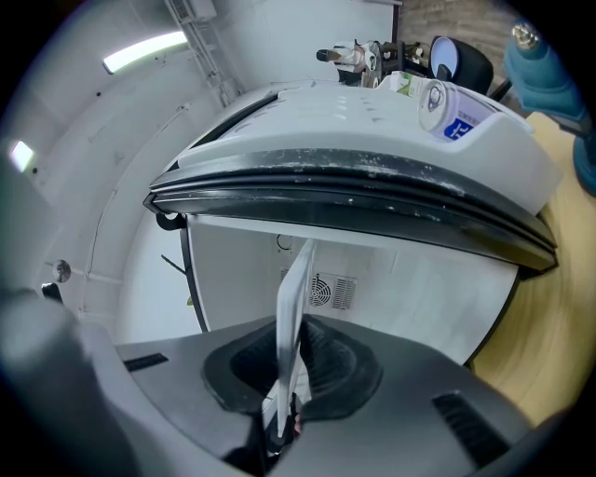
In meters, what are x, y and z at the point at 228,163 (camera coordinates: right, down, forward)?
(-0.043, -0.049, 0.074)

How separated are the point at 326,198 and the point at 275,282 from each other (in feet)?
1.126

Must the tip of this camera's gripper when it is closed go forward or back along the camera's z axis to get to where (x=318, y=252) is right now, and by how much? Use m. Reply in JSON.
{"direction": "forward", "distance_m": 0.214}

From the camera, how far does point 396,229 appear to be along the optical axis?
6.7 cm

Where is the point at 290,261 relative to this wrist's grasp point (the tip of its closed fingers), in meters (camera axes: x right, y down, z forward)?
(-0.015, -0.009, 0.240)

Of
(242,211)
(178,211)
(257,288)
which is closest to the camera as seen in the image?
(242,211)

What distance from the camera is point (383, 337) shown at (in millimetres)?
61

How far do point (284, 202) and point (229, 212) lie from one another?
0.050 m

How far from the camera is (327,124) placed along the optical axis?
0.116m

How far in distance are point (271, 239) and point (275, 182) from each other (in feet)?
0.910

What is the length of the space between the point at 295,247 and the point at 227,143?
0.268 m

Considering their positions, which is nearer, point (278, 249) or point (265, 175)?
point (265, 175)

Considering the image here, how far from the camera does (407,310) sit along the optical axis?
0.890 feet

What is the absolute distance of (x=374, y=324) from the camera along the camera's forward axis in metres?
0.319

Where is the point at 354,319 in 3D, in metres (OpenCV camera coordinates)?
(0.148, 0.201, 0.333)

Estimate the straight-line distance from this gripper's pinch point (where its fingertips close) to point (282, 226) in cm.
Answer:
6.8

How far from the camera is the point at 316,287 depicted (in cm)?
33.5

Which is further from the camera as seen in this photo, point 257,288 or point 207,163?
point 257,288

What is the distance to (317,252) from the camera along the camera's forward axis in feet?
1.055

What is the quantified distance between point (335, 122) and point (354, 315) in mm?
396

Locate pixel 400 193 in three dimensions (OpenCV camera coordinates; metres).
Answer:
(0.045, -0.022, 0.052)

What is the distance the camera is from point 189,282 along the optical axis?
175 mm

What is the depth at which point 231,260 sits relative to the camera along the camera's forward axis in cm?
22.5

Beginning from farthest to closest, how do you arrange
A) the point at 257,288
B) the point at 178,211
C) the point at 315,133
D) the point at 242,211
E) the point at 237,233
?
1. the point at 257,288
2. the point at 237,233
3. the point at 178,211
4. the point at 242,211
5. the point at 315,133

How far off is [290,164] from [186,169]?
0.308 feet

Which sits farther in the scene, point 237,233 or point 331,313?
point 331,313

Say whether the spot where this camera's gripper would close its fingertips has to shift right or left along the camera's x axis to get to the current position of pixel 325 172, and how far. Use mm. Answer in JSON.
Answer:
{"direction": "right", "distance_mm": 19}
